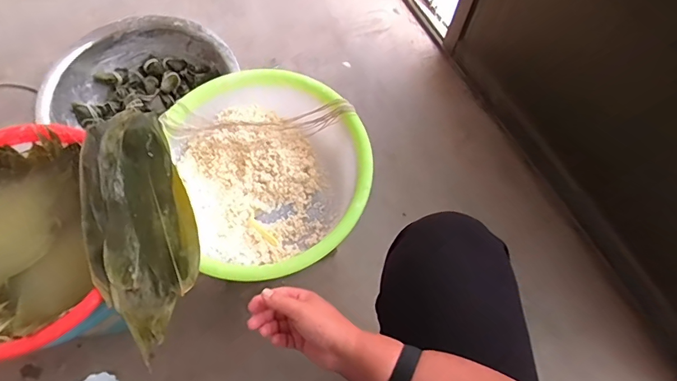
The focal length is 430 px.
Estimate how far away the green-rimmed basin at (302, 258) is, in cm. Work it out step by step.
Opposite edges: (161, 124), (364, 125)
Real span ≈ 34.0 cm
Span in pixels = sqrt((364 - 161)^2 + (125 - 124)^2) = 203 px
Distance from the camera = focal length * real span / span in pixels = 430 * 34.0 / 203 = 72.0 cm
